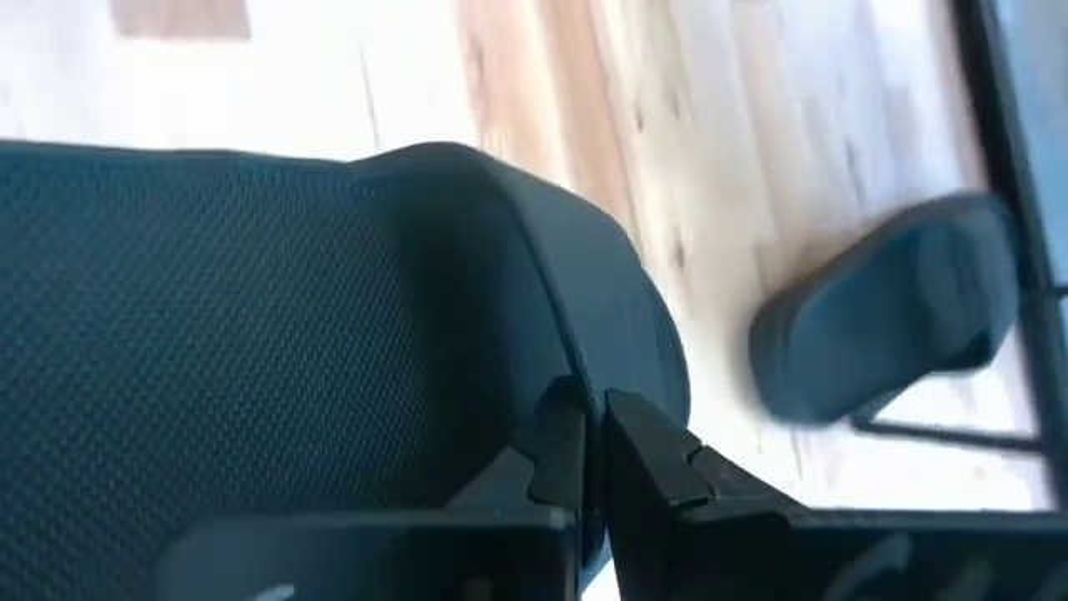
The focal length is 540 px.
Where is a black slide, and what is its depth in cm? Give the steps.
Position in the image: (898, 314)
Edges: (860, 240), (912, 381)
Size in the image = √((912 − 860)² + (381 − 240)²) = 150 px
Physical size ≈ 8.8 cm
Distance = focal length × physical size ÷ size in the image = 540 × 8.8 ÷ 150 = 31.7 cm
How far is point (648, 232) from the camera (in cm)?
29.2
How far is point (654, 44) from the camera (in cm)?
30.5
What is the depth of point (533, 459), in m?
0.069
